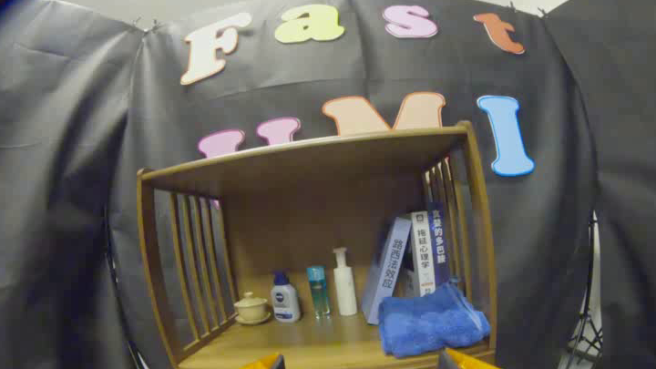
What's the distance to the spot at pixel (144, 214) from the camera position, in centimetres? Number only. 43.4
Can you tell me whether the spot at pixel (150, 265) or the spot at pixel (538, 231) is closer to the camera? spot at pixel (150, 265)
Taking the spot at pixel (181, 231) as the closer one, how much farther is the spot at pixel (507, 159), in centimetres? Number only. 22.4
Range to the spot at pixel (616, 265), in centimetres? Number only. 65.5
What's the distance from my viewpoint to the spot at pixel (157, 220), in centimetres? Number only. 79.5
